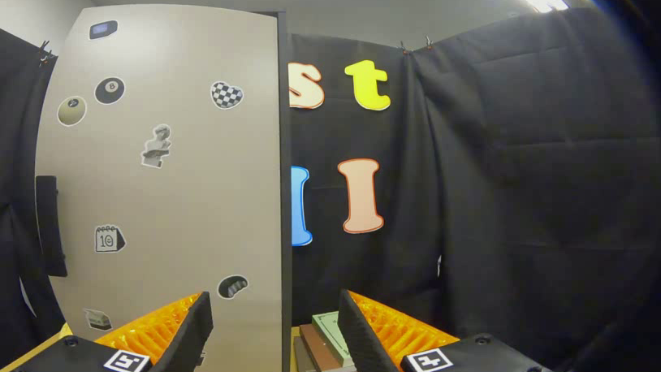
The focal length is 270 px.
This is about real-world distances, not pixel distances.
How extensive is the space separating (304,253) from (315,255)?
4.1 cm

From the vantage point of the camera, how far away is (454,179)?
892 millimetres

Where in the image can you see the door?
[167, 199]

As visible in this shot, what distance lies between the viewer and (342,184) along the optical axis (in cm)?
92.1

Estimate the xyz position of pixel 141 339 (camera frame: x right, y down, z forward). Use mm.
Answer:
(-72, 73, 67)

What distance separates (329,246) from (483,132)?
743mm

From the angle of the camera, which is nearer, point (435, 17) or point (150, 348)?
point (150, 348)

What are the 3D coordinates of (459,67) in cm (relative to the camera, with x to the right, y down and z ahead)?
(56.6, -54.4, 88.3)

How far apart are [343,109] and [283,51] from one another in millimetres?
606

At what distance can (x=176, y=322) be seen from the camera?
0.295 ft

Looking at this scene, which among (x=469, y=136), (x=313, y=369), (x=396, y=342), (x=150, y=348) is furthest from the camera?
(x=469, y=136)

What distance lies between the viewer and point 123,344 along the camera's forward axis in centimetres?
5.8

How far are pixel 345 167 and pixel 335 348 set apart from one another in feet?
2.16

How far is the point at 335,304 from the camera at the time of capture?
887 millimetres

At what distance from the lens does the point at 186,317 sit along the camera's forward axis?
9.5cm

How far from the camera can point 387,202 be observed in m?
0.97

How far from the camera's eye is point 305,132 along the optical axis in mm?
893

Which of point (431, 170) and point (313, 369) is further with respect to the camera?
point (431, 170)
